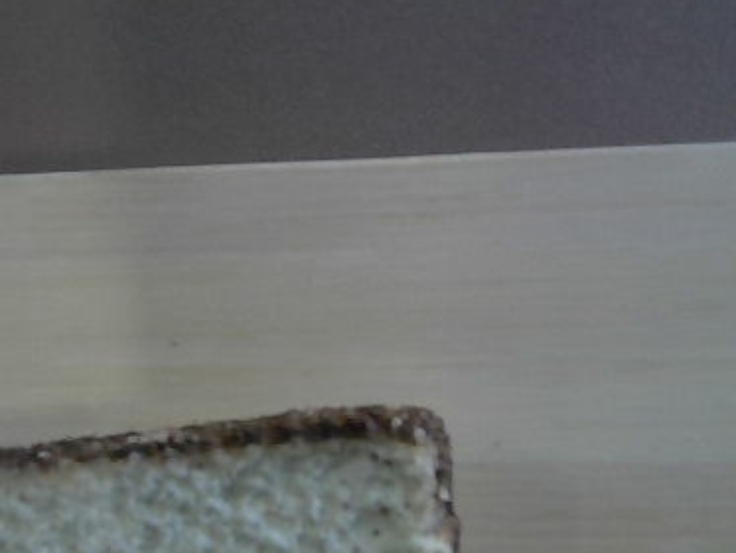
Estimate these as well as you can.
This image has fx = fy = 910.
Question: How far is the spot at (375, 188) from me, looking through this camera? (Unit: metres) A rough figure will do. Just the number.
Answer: 0.17

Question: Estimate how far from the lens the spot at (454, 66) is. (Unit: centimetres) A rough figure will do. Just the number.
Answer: 18

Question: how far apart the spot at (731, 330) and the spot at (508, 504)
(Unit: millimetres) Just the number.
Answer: 49

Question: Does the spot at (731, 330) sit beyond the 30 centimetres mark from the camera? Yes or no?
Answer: No

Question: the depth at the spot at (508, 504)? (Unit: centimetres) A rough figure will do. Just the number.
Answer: 16

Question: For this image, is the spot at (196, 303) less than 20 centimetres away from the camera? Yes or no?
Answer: Yes

